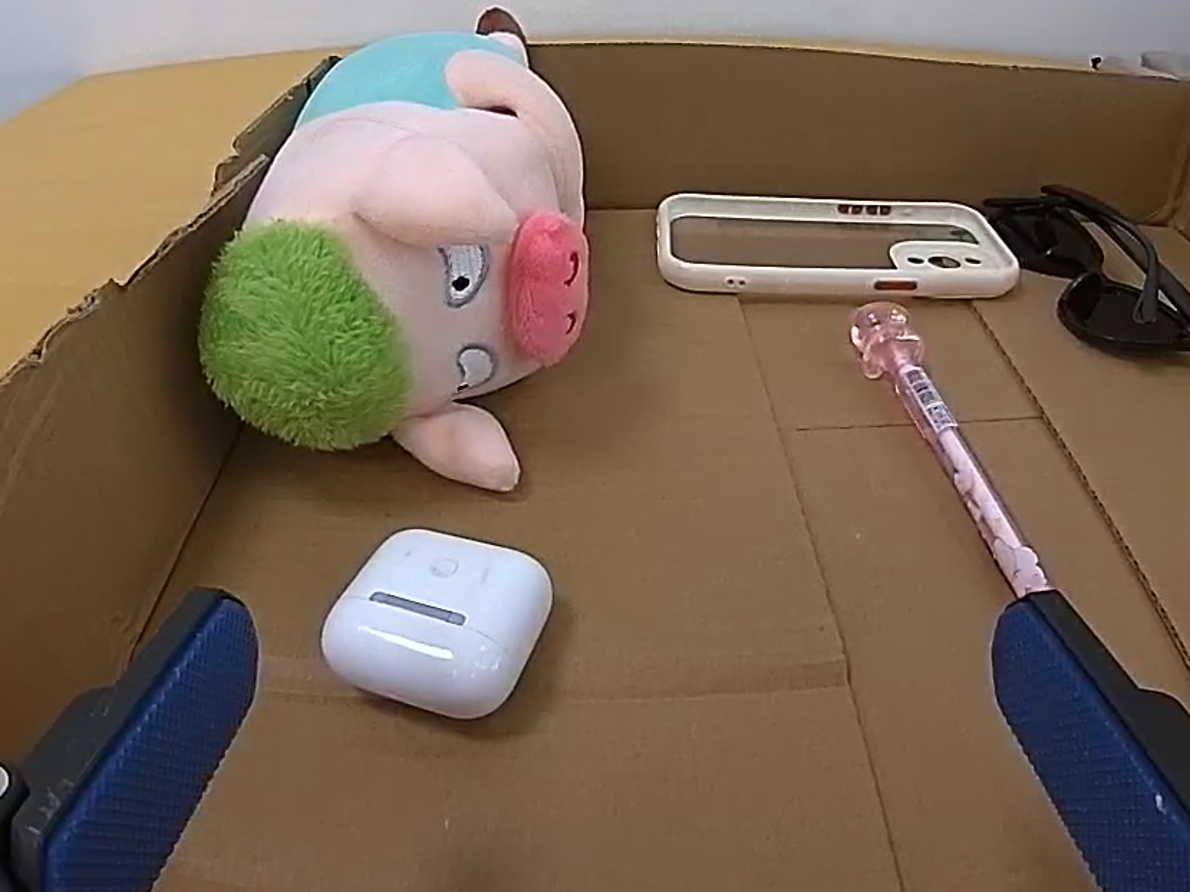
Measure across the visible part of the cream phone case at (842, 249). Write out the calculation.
Physical size ≈ 15.6 cm
Endpoints: (655, 243), (1016, 255)
Size in pixels = √((1016 - 655)² + (255 - 243)²) = 361 px
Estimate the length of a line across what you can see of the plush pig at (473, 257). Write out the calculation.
Physical size ≈ 9.8 cm
Endpoints: (267, 171), (586, 305)
Size in pixels = √((586 - 267)² + (305 - 171)²) = 346 px
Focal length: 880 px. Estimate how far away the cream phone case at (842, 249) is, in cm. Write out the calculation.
Depth = focal length × physical size / size in pixels = 880 × 15.6 / 361 = 38.0 cm
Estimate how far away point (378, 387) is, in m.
0.215
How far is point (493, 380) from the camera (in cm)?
25.2
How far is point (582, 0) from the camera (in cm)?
81.7
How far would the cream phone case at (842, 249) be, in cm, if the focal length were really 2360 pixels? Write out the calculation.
Depth = focal length × physical size / size in pixels = 2360 × 15.6 / 361 = 102.0 cm
